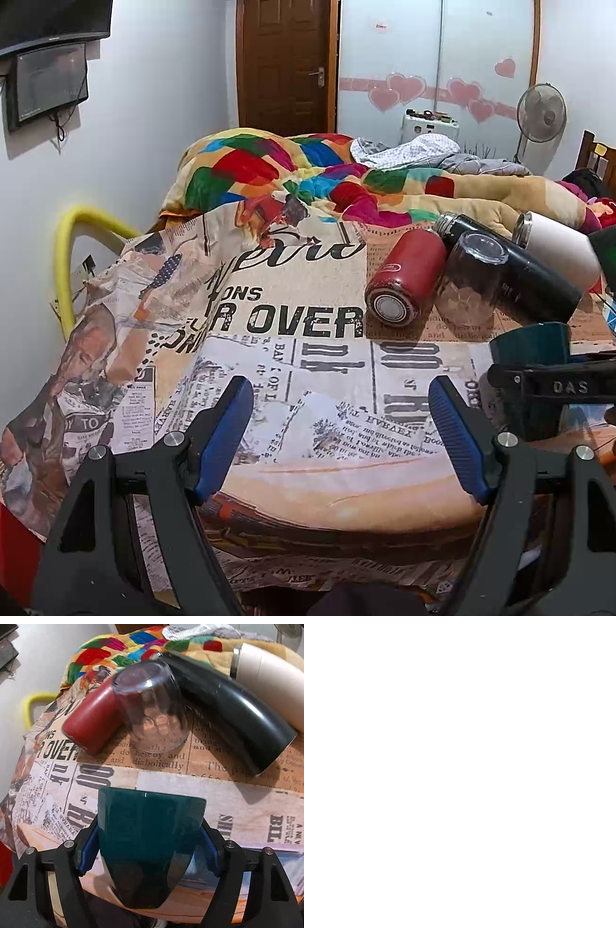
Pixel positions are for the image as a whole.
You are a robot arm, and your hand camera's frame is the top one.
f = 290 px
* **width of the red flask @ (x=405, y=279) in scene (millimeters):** 60
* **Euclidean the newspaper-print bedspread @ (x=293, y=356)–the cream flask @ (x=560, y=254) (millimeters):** 358
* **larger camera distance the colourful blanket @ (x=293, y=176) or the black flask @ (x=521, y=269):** colourful blanket
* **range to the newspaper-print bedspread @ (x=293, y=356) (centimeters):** 27.1
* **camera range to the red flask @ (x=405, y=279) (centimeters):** 25.7
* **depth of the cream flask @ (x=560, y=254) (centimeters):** 30.4
